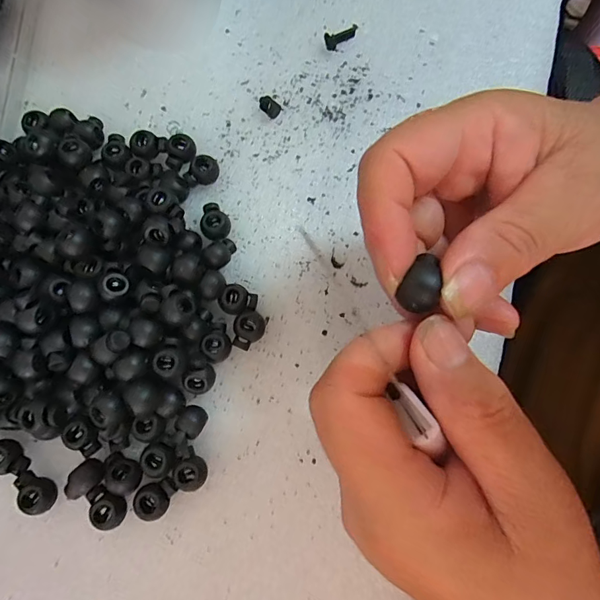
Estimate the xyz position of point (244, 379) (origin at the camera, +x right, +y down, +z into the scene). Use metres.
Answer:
(-0.029, 0.041, 0.213)

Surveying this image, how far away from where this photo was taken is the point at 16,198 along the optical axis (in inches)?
8.21

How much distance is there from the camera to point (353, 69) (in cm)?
25.0

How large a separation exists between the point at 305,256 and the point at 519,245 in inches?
4.71

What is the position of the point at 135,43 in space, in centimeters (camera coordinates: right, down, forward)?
(-10.0, -15.5, 25.2)

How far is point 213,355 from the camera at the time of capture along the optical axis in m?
0.204

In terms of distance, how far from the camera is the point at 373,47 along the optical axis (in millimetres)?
252

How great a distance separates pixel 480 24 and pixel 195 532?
32.7 centimetres

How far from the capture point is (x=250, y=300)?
0.696 ft

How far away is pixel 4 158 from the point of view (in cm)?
21.3

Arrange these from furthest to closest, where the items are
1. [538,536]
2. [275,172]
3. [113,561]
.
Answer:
1. [275,172]
2. [113,561]
3. [538,536]

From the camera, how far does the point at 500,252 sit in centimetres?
12.6

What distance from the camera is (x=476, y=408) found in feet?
0.376

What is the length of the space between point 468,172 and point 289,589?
193mm

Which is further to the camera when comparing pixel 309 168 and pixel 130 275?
pixel 309 168

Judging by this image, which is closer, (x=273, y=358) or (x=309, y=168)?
(x=273, y=358)

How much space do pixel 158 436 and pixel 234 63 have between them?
217 millimetres

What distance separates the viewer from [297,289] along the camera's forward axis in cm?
22.2

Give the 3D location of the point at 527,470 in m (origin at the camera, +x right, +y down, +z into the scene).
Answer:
(0.062, 0.046, 0.113)

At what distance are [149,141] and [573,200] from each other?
20.4cm

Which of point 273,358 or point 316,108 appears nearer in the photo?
point 273,358

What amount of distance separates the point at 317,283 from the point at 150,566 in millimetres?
158

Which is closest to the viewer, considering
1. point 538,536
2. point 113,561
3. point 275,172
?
point 538,536
